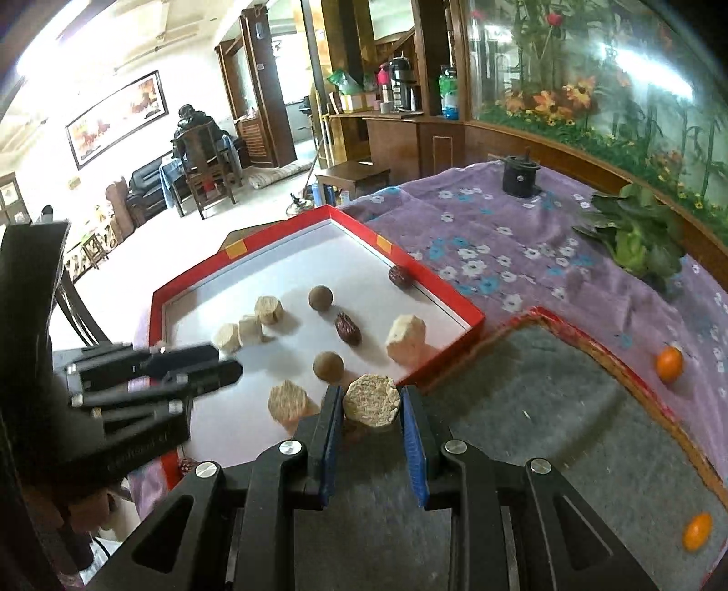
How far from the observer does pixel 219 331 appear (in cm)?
22.7

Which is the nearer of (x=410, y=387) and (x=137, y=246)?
(x=410, y=387)

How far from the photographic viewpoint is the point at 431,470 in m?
0.069

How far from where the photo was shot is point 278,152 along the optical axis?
300.2 cm

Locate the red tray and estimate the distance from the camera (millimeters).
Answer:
(473, 318), 211 millimeters

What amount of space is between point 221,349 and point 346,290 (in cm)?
12.9

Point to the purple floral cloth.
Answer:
(633, 322)

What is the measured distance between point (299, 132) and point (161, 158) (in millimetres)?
2201

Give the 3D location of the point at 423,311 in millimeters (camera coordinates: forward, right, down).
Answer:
(241, 49, -11)

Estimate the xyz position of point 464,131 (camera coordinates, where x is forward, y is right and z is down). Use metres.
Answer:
(1.112, 0.491, -0.975)

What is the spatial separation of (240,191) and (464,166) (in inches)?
102.18

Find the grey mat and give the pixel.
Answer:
(569, 409)

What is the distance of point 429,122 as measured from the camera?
1.126 metres

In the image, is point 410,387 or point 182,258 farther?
point 182,258

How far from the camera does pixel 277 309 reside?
0.243 metres

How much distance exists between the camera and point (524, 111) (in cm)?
84.2

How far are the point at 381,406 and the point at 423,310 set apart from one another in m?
0.145

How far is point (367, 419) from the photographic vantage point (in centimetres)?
10.9

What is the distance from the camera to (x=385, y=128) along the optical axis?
130.8cm

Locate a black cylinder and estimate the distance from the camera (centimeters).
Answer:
(521, 175), 36.5 centimeters
